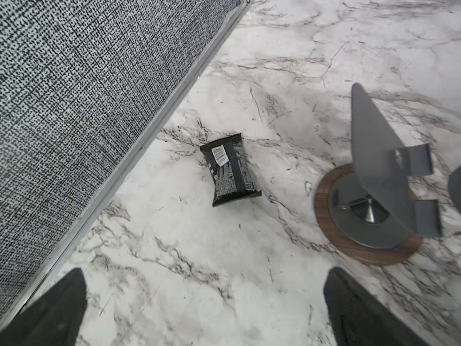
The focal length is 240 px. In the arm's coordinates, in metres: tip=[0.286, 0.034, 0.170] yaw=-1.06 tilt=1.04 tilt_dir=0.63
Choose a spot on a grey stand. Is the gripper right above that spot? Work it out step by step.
Grey stand: at (381, 183)
Where the gripper would land: (237, 298)
Gap right in the image ≈ 0.103 m
Gap up in the image ≈ 0.052 m
Image right, in the arm's axes = (cos(yaw), sin(yaw)) = (cos(-1.06), sin(-1.06)) = (0.489, -0.872)
Image up, in the arm's axes = (-sin(yaw), cos(yaw)) = (0.872, 0.489)
Move = gap right × image right + gap up × image up = 0.103 × (0.489, -0.872) + 0.052 × (0.872, 0.489) = (0.096, -0.064) m
Target = tip + move = (0.286, 0.034) + (0.096, -0.064) = (0.382, -0.030) m
Distance to move = √(0.096² + (-0.064)²) = 0.115 m
Lined up (within 0.02 m)? 0.115 ≥ 0.02, so no
